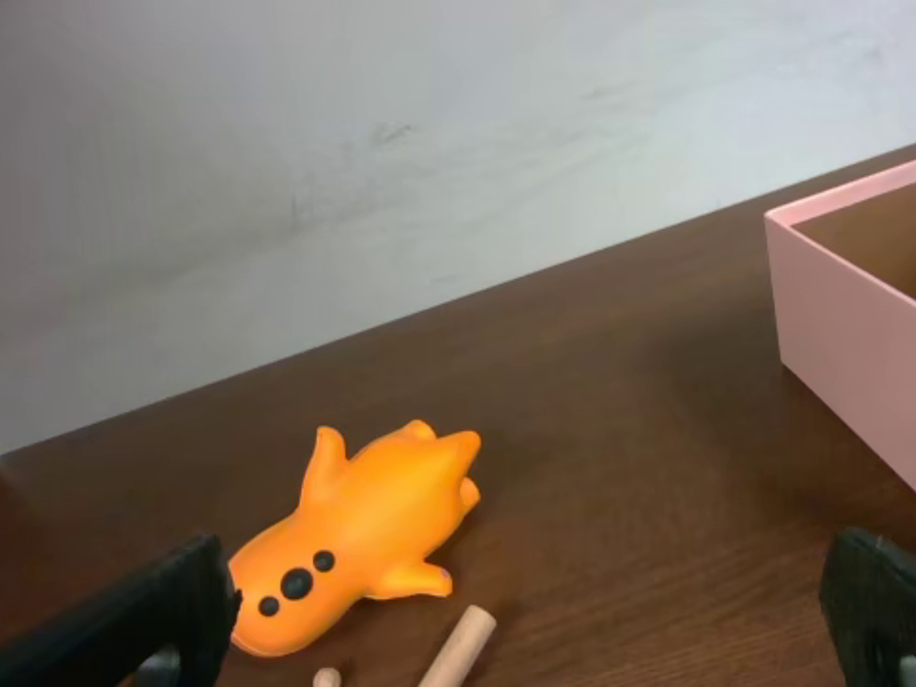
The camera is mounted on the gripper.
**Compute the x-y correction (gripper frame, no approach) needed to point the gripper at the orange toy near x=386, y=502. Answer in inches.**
2.9 inches left, 5.3 inches down

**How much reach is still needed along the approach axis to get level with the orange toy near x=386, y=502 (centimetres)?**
Approximately 17.3 centimetres

